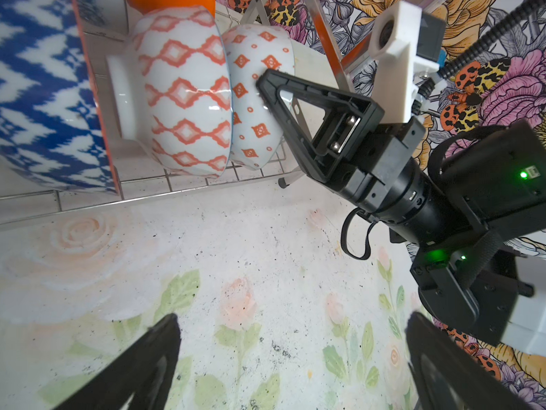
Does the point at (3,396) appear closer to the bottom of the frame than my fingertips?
yes
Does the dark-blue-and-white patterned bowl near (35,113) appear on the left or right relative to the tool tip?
left
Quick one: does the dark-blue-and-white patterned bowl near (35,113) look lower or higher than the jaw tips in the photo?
higher
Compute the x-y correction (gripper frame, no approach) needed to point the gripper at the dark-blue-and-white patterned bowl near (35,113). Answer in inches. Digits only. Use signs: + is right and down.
-4.0, -2.9
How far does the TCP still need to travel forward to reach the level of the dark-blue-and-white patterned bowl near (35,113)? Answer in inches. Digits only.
1.4
